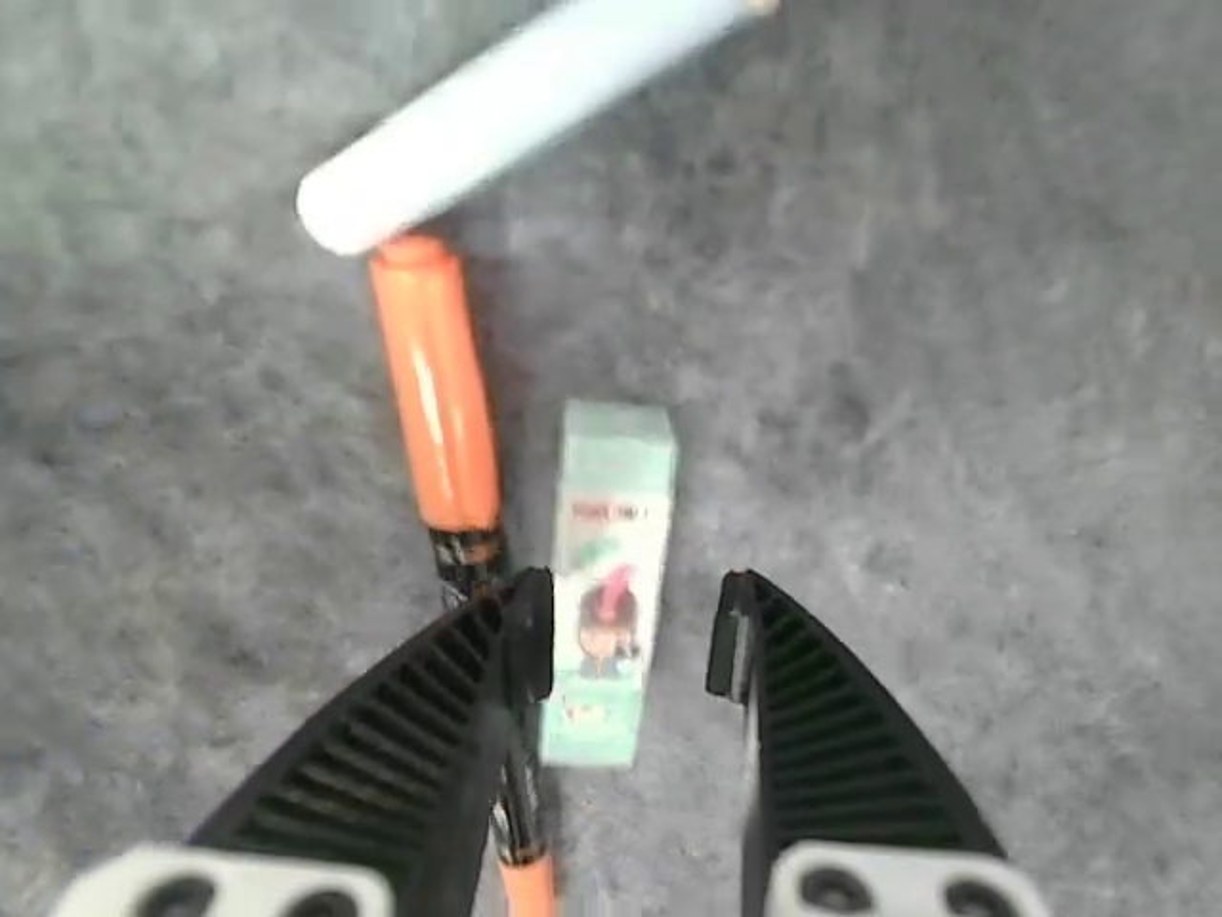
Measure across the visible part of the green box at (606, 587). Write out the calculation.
Actual size ≈ 6.3 cm
Endpoints: (590, 767), (623, 403)
Size in the image = √((623 − 590)² + (767 − 403)²) = 365 px
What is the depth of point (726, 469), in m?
0.142
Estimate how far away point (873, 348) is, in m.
0.133
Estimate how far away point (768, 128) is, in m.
0.120
